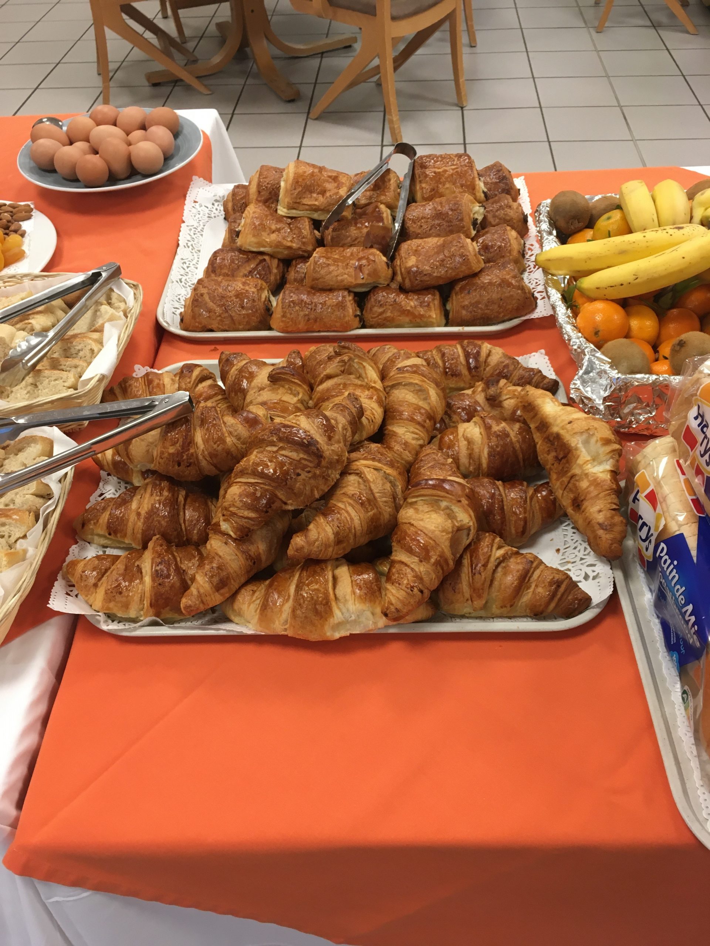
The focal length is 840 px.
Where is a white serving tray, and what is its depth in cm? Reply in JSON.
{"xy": [211, 239], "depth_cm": 102.3}
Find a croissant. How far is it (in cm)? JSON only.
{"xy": [315, 602], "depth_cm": 61.2}
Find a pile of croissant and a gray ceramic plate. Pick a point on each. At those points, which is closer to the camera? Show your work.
Pile of croissant: pixel (348, 492), depth ≈ 63.6 cm
Gray ceramic plate: pixel (134, 181), depth ≈ 104.7 cm
Compare the depths: 63.6 < 104.7
Answer: pile of croissant
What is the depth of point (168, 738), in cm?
60.1
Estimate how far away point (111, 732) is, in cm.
60.6
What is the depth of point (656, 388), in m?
0.713
